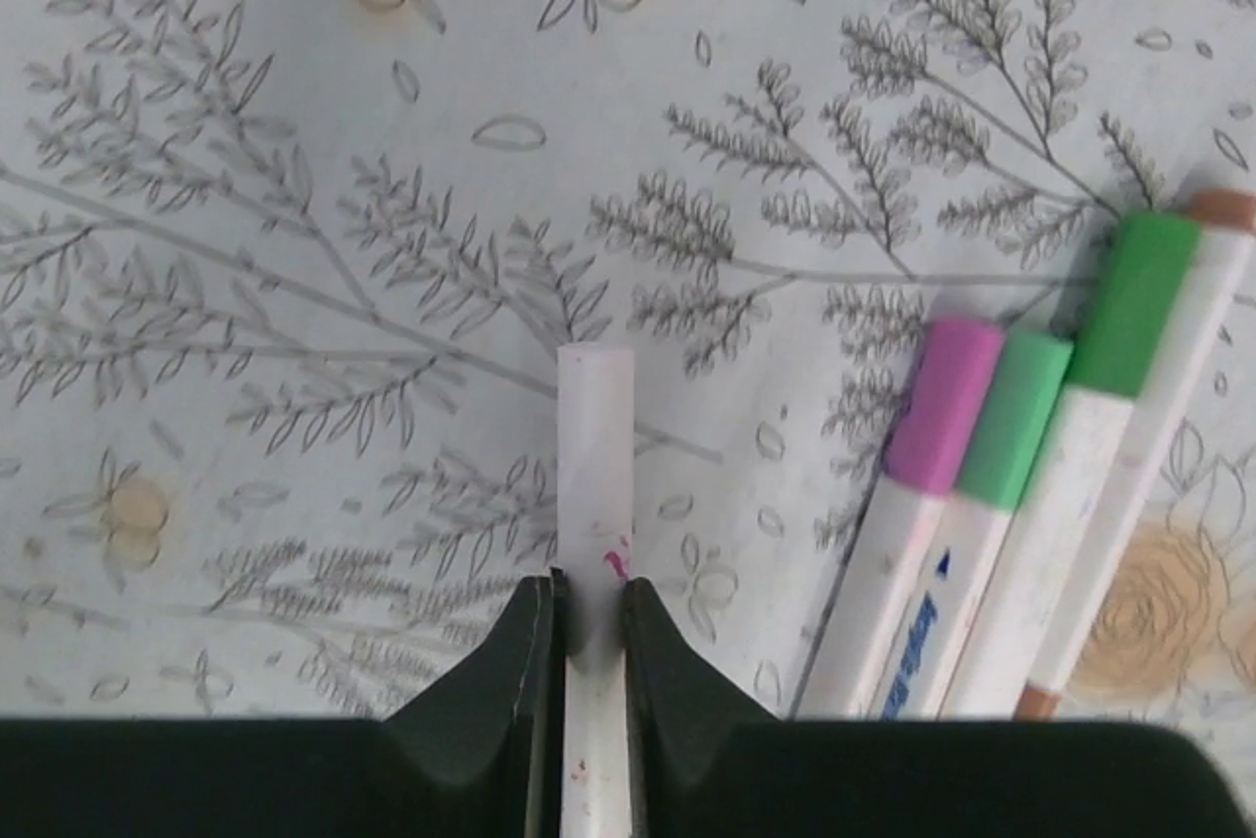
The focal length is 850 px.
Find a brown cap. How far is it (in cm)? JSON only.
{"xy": [1223, 207], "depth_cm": 13.8}
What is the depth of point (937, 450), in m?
0.146
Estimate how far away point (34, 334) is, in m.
0.141
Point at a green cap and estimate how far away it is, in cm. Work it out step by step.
Position in the image: (1033, 362)
Edges: (984, 500), (1044, 334)
Span in pixels = √((1044 − 984)² + (500 − 334)²) = 177 px
True span ≈ 3.0 cm
Distance = focal length × true span / span in pixels = 850 × 3.0 / 177 = 14.4 cm
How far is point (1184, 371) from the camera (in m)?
0.142
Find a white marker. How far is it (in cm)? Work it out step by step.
Position in the image: (964, 342)
Edges: (867, 510), (933, 534)
Span in pixels = √((933 − 867)² + (534 − 510)²) = 70 px
True span ≈ 1.2 cm
Distance = focal length × true span / span in pixels = 850 × 1.2 / 70 = 14.6 cm
